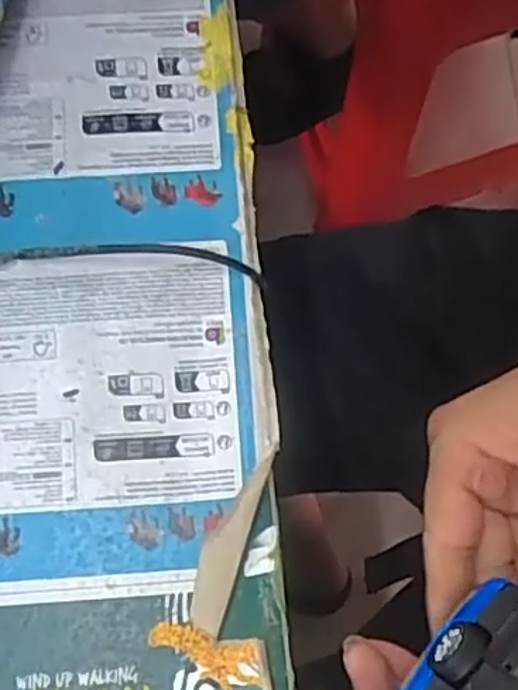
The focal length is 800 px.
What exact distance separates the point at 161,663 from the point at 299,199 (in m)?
0.932

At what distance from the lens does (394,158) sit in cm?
98.3

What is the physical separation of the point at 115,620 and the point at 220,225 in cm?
16.6

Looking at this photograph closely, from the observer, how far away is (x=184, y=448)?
0.311 m

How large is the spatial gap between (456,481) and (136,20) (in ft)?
0.798

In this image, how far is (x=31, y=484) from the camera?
0.999ft

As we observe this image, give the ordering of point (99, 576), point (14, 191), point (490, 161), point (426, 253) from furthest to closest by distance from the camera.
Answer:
point (490, 161)
point (426, 253)
point (14, 191)
point (99, 576)

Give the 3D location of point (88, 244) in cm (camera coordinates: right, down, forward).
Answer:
(-7.0, -3.9, 33.5)

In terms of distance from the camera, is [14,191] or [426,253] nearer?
[14,191]

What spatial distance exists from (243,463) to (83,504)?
0.064 meters

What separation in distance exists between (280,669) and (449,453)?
10.3 cm

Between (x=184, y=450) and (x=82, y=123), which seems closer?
(x=184, y=450)

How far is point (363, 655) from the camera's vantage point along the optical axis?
27.5cm

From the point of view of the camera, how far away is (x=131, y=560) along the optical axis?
29.6 cm

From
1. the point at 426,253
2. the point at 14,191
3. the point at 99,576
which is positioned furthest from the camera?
the point at 426,253

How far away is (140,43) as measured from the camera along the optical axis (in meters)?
0.371

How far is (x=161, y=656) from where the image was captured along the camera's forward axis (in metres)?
0.283

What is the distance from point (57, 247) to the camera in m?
0.333

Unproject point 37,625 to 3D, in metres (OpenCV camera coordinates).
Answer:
(-0.084, 0.106, 0.286)

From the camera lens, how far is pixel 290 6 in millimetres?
897

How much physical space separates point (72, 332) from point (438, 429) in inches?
5.92

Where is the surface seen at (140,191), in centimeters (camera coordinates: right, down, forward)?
(-5.0, -6.2, 34.9)
